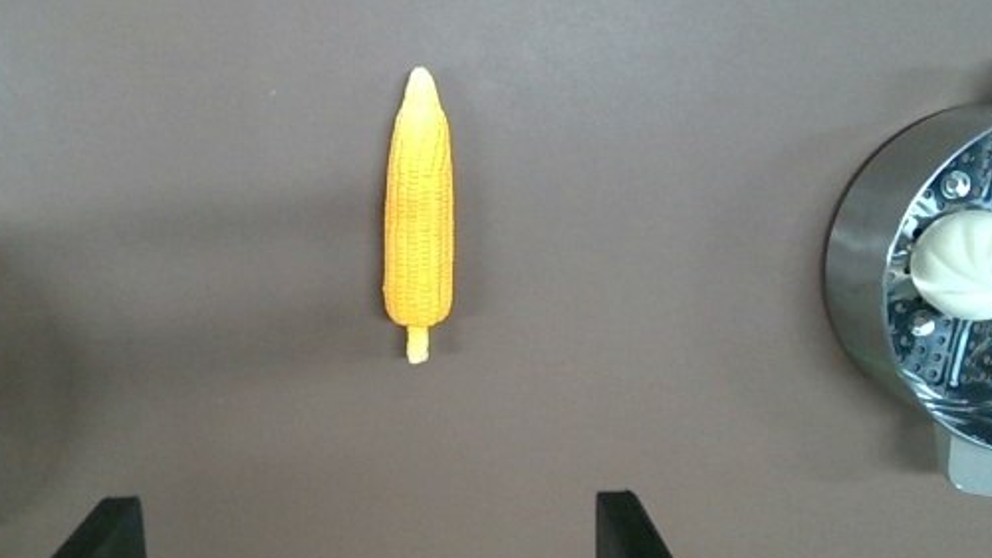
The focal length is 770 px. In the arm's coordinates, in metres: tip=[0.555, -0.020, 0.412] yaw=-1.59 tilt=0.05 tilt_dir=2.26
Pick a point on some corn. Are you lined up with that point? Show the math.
Corn: pixel (421, 169)
Spot straight below the gripper: (422, 233)
Gap right in the image ~ 0.000 m
Gap up in the image ~ 0.043 m
Image right, in the arm's axes = (cos(yaw), sin(yaw)) = (cos(-1.59), sin(-1.59)) = (-0.019, -1.000)
Image up, in the arm's axes = (-sin(yaw), cos(yaw)) = (1.000, -0.019)
Move = gap right * image right + gap up * image up = 0.000 * (-0.019, -1.000) + 0.043 * (1.000, -0.019) = (0.043, -0.001) m
New position = tip + move = (0.555, -0.020) + (0.043, -0.001) = (0.598, -0.021) m
Length of the move = sqrt(0.043**2 + (-0.001)**2) = 0.043 m
Lined up (within 0.02 m)? 0.043 >= 0.02, so no
